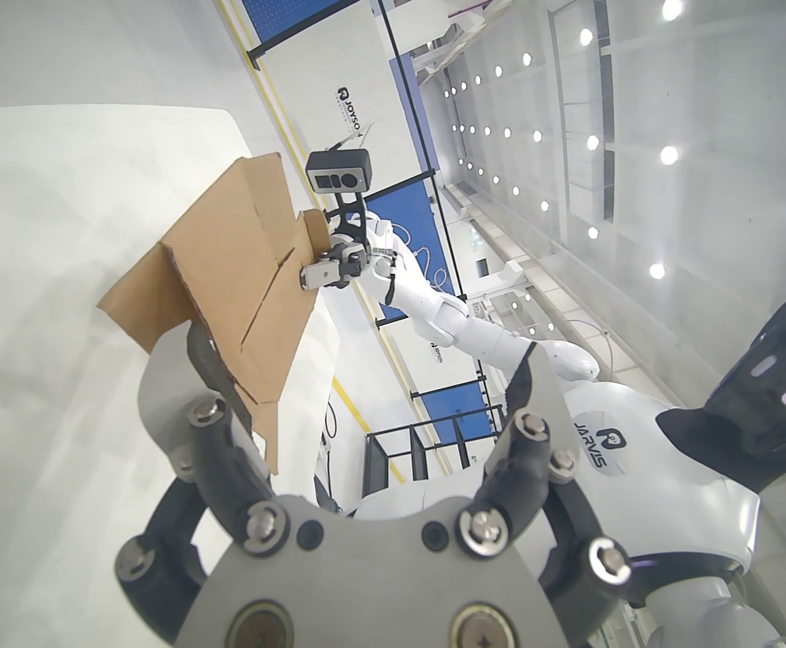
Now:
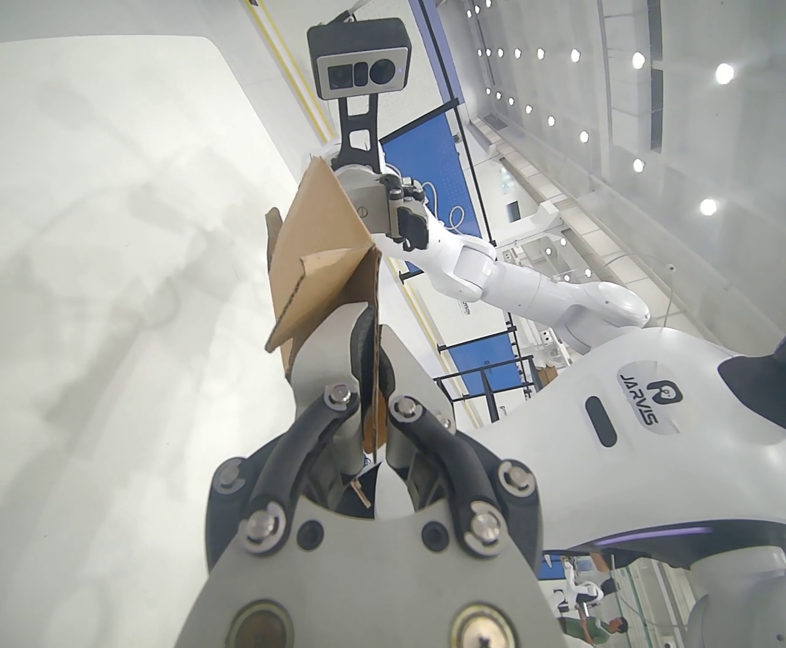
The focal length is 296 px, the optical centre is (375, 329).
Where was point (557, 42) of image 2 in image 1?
[522, 123]
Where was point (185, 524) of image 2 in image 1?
hidden
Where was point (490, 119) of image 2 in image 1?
[462, 186]
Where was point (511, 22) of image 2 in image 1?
[483, 104]
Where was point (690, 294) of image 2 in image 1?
[644, 349]
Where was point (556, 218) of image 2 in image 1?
[521, 275]
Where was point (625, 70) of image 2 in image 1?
[581, 150]
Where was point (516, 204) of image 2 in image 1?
[484, 261]
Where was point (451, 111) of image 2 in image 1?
[427, 179]
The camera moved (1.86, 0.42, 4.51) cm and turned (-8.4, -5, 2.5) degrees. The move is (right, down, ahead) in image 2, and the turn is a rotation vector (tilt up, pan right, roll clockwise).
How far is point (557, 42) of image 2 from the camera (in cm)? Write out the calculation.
Match in image 1: (522, 123)
Lens distortion: too large to triangulate
Depth by eye: about 396.7 cm
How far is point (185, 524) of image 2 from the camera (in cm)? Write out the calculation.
Match in image 1: hidden, so can't triangulate
Depth by eye: about 25.1 cm
